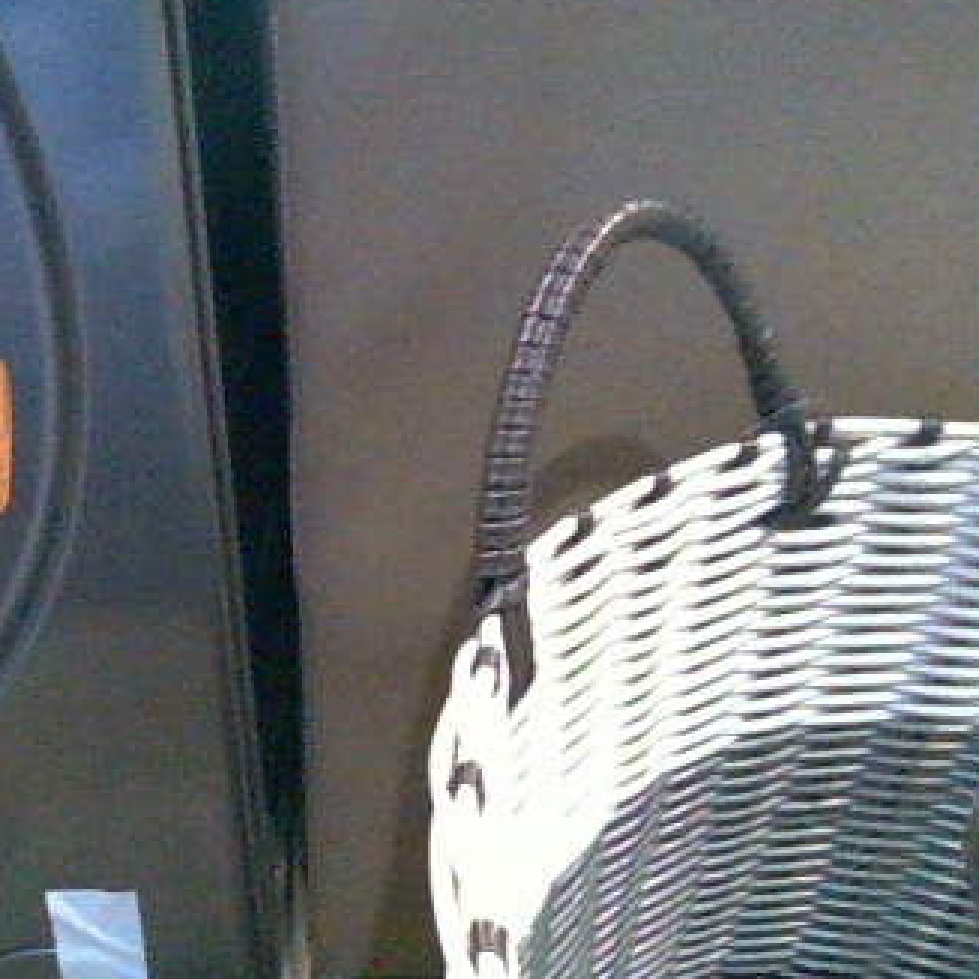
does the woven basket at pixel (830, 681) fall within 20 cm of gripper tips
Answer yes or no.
No

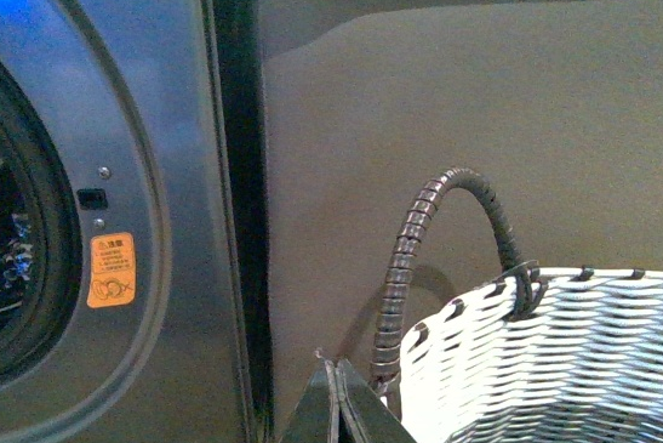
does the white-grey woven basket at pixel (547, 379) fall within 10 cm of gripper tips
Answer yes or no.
No

